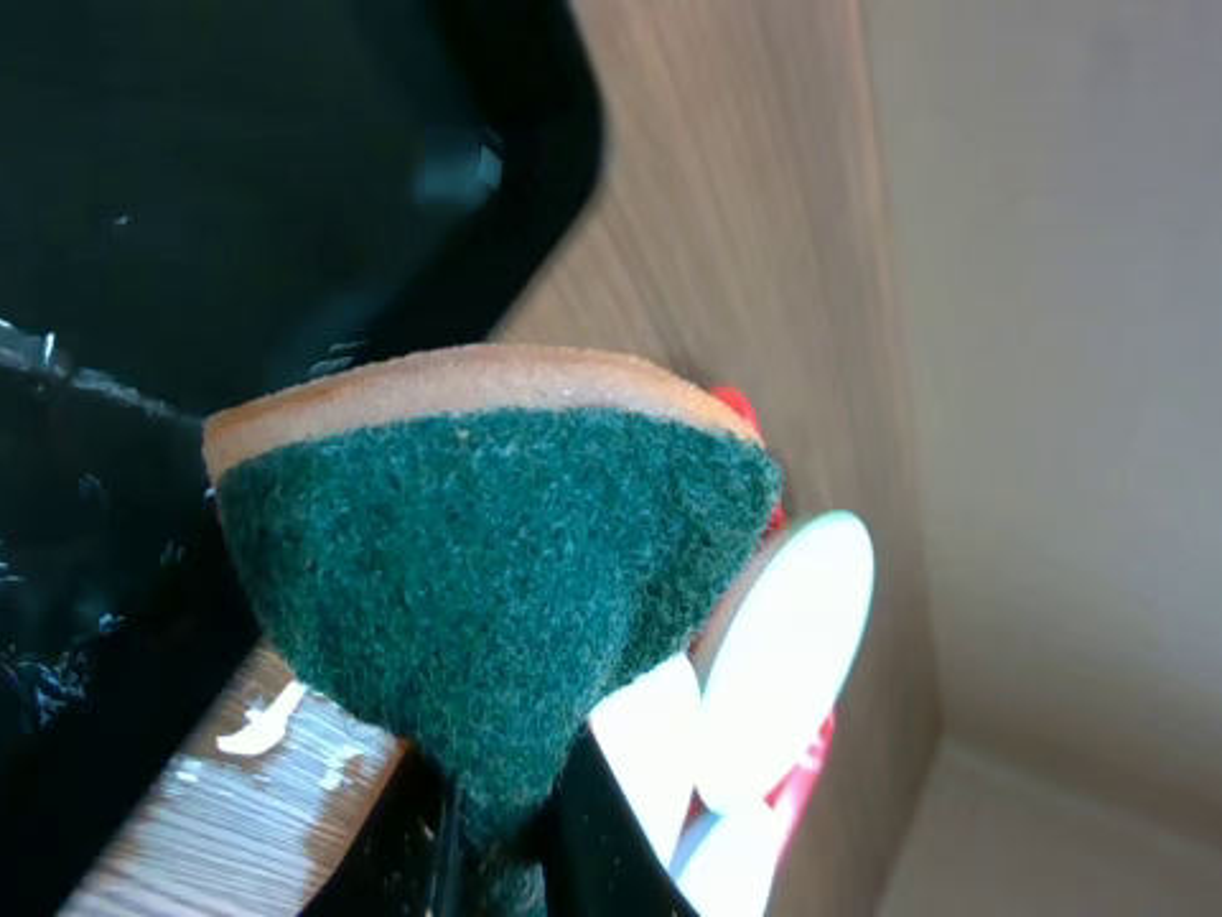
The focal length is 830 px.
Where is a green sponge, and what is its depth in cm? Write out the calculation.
Pixel: (492, 556)
Opposite edges: (329, 694), (604, 407)
Size in the image = sqrt((604 - 329)**2 + (694 - 407)**2) = 397 px
True size ~ 3.7 cm
Distance from the camera = focal length * true size / size in the image = 830 * 3.7 / 397 = 7.7 cm
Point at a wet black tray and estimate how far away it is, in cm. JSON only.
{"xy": [80, 215], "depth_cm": 17.0}
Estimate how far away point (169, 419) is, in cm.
19.3
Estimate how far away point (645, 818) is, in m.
0.406
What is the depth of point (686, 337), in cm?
36.5
